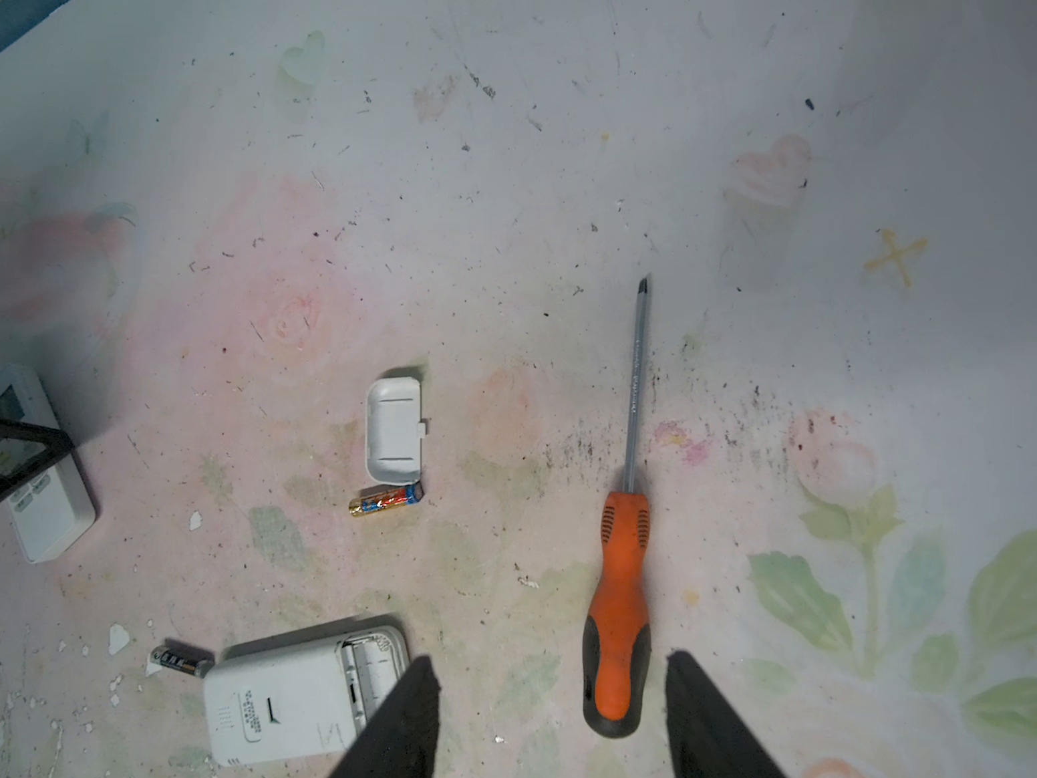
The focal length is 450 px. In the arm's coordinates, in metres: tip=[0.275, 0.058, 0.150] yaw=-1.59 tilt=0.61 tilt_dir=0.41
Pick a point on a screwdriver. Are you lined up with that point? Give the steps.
Screwdriver: at (617, 627)
Where the gripper would land, going straight down: (613, 559)
Error right in the image ≈ 0.002 m
Error up in the image ≈ -0.027 m
Image right, in the arm's axes = (cos(yaw), sin(yaw)) = (cos(-1.59), sin(-1.59)) = (-0.019, -1.000)
Image up, in the arm's axes = (-sin(yaw), cos(yaw)) = (1.000, -0.019)
Move = error right * image right + error up * image up = 0.002 * (-0.019, -1.000) + (-0.027) * (1.000, -0.019) = (-0.027, -0.001) m
New position = tip + move = (0.275, 0.058) + (-0.027, -0.001) = (0.248, 0.057) m
Length of the move = sqrt((-0.027)^2 + (-0.001)^2) = 0.027 m
Lined up (within 0.02 m)? 0.027 >= 0.02, so no
